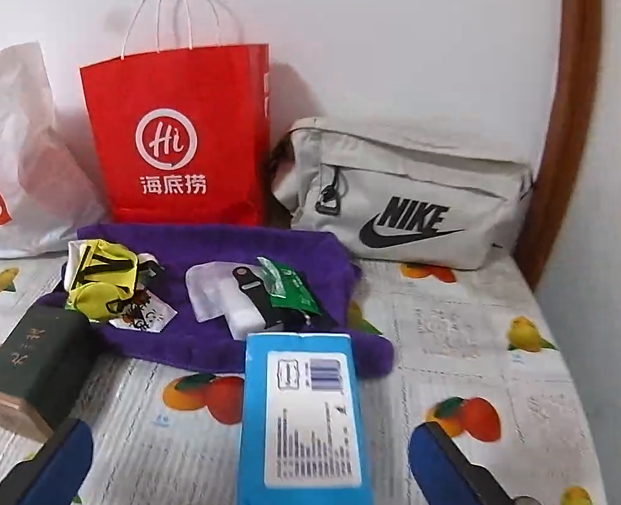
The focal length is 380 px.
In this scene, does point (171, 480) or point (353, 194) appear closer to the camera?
point (171, 480)

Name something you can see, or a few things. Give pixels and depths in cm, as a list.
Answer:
- blue pack (303,420): 24.8 cm
- green packet (287,284): 40.8 cm

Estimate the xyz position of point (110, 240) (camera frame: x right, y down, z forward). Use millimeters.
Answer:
(-283, -25, 490)

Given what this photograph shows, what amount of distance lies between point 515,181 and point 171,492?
56.4 centimetres

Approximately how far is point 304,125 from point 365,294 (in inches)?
9.02

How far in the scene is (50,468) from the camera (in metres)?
0.065

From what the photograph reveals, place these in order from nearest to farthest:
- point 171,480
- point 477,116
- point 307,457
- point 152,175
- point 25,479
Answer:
point 25,479 < point 307,457 < point 171,480 < point 152,175 < point 477,116

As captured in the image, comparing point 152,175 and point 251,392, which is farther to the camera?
point 152,175

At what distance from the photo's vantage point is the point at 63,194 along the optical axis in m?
0.457

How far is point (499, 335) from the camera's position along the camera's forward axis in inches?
16.63

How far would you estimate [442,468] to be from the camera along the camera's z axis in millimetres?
86

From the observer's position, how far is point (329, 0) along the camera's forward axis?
472 mm

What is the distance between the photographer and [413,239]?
0.496m

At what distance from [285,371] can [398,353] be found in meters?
0.155

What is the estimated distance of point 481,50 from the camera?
503 mm

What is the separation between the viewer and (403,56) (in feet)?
1.695

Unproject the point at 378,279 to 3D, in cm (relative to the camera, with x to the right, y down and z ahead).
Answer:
(8.9, 3.4, 49.3)

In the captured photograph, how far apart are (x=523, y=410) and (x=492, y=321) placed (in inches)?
5.33
